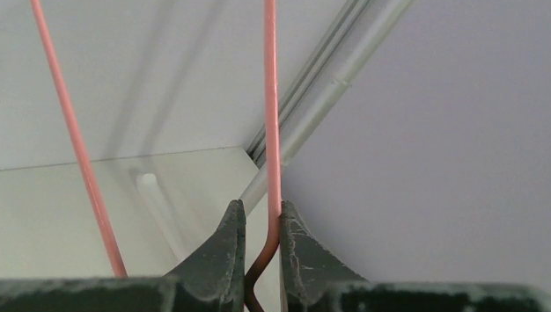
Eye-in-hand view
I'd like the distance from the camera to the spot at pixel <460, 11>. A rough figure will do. Approximately 24 in.
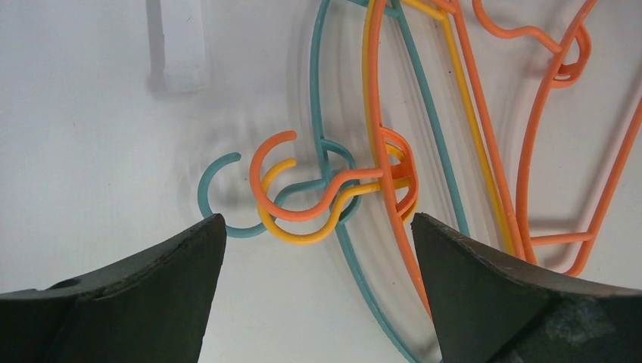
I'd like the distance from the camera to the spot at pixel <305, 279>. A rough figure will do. Approximately 10 in.
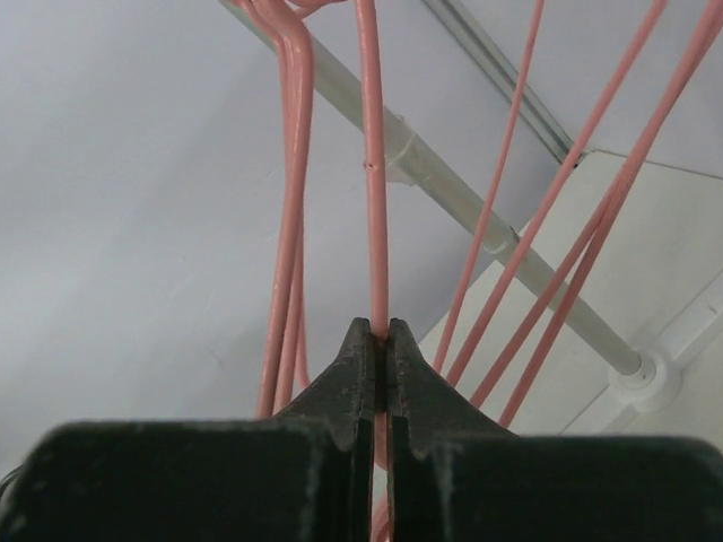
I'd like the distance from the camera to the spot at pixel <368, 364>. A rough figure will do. Approximately 4 in.
